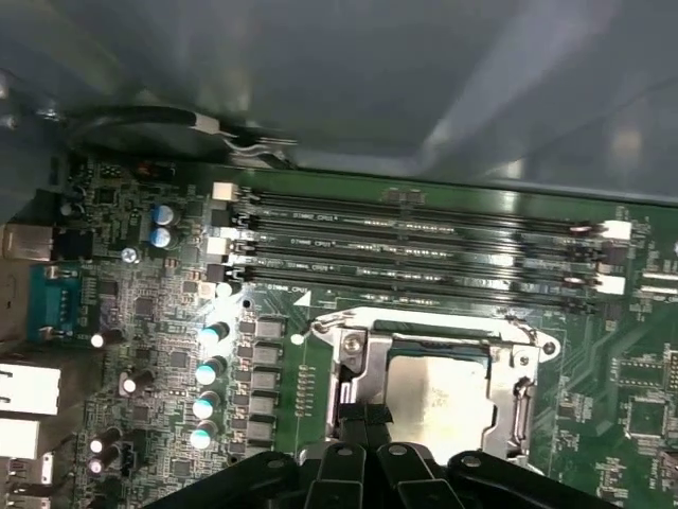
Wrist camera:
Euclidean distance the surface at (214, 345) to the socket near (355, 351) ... 2 inches
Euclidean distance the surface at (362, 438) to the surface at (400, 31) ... 4 inches
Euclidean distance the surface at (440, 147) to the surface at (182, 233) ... 4 inches
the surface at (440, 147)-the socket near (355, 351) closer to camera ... the surface at (440, 147)
